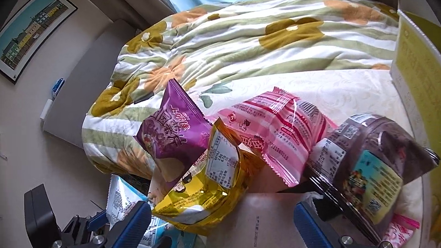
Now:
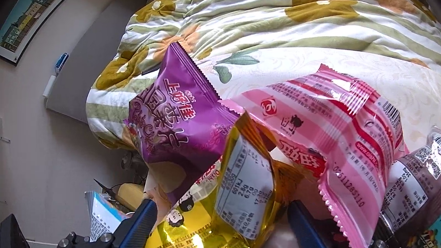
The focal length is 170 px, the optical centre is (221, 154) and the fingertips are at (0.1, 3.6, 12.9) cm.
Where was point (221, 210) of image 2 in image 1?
[209, 172]
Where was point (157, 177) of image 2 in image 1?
[165, 168]
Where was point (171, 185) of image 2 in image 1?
[174, 174]
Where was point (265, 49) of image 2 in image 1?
[237, 80]
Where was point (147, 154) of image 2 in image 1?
[159, 152]
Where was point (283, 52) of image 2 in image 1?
[250, 81]
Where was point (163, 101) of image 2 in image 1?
[169, 119]
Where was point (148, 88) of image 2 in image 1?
[159, 111]
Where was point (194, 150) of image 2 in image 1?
[191, 147]
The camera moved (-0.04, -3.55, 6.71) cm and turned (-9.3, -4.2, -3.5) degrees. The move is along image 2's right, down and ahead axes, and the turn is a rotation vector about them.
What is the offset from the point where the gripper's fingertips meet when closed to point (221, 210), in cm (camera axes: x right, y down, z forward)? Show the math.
Match in image 1: (209, 172)
Lens distortion: small
Corrected for the turn = (209, 172) rotated by (9.3, 4.2, 3.5) degrees = (221, 144)
Shift in y = 144 - 210 = -66 px
Pixels from centre = 144 - 154 = -10 px
Depth = (focal length · move down - pixels from centre · move ahead) / shift = (170 · (-3.55) - (-10) · 6.71) / (-66) = (-603.5 - (-67.1)) / (-66) = -536.4 / (-66) = 8.1 cm
Right of the camera = (x - centre x) · depth / focal length = (221 - 221) · 8.1 / 170 = 0.0 cm
Down from the camera = (y - centre y) · depth / focal length = (210 - 154) · 8.1 / 170 = 2.7 cm
From the fingertips = (right, down, depth) - fingertips = (0.0, 2.7, 8.1) - (0.1, 3.6, 12.9) = (-0.1, -0.9, -4.8) cm
Is that point where the fingertips would close? no
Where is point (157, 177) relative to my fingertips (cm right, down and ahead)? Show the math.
Match in image 1: (165, 168)
Lens distortion: small
Corrected for the turn = (165, 168) rotated by (9.3, 4.2, 3.5) degrees = (179, 137)
Shift in y = 137 - 177 = -40 px
Pixels from centre = 137 - 154 = -17 px
Depth = (focal length · move down - pixels from centre · move ahead) / shift = (170 · (-3.55) - (-17) · 6.71) / (-40) = (-603.5 - (-114.07)) / (-40) = -489.43 / (-40) = 12.2 cm
Right of the camera ≈ -4.8 cm
Down from the camera ≈ 1.7 cm
From the fingertips = (right, down, depth) - fingertips = (-4.8, 1.7, 12.2) - (0.1, 3.6, 12.9) = (-4.9, -1.9, -0.7) cm
Is that point where the fingertips would close? no
